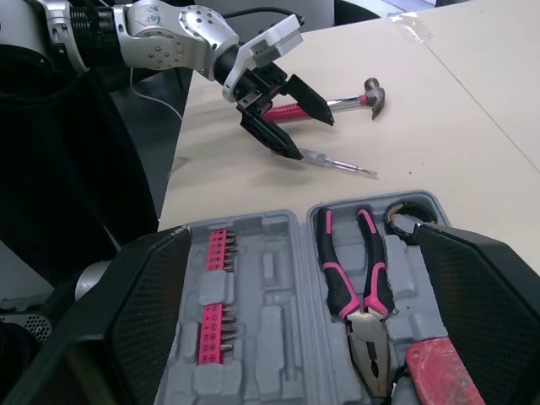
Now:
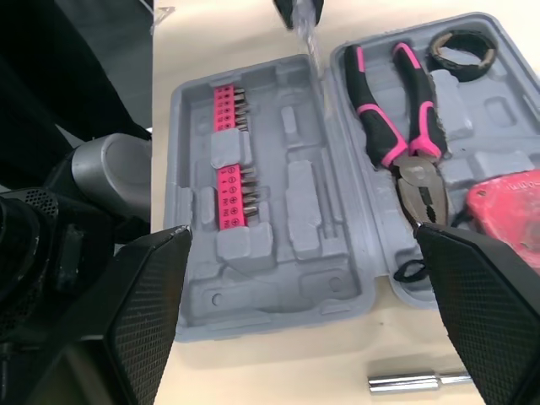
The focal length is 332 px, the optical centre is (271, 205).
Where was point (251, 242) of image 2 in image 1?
[223, 380]
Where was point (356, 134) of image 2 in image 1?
[320, 287]
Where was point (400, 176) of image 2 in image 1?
[351, 330]
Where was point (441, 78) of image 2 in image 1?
[392, 243]
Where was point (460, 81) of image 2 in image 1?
[408, 244]
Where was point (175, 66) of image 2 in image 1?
[183, 202]
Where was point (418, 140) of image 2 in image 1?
[369, 298]
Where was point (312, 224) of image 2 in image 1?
[276, 367]
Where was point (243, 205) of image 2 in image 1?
[221, 342]
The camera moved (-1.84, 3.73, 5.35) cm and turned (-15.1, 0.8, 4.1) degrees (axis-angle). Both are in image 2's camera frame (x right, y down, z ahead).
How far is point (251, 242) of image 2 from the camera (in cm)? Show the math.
Match in image 1: (223, 380)
Lens distortion: small
With the camera's turn undone = (223, 380) rotated by (15.1, -0.8, -4.1) degrees = (232, 283)
Shift in y = 283 - 242 = 41 px
Pixels from centre = 283 - 205 = 78 px
Depth = (focal length * move down - pixels from centre * move ahead) / shift = (332 * 3.73 - 78 * 5.35) / 41 = (1238.36 - 417.3) / 41 = 821.06 / 41 = 20.0 cm
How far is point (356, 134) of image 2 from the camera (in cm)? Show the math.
Match in image 1: (320, 287)
Lens distortion: small
With the camera's turn undone = (320, 287) rotated by (15.1, -0.8, -4.1) degrees = (316, 194)
Shift in y = 194 - 134 = 60 px
Pixels from centre = 194 - 205 = -11 px
Depth = (focal length * move down - pixels from centre * move ahead) / shift = (332 * 3.73 - (-11) * 5.35) / 60 = (1238.36 - (-58.85)) / 60 = 1297.21 / 60 = 21.6 cm
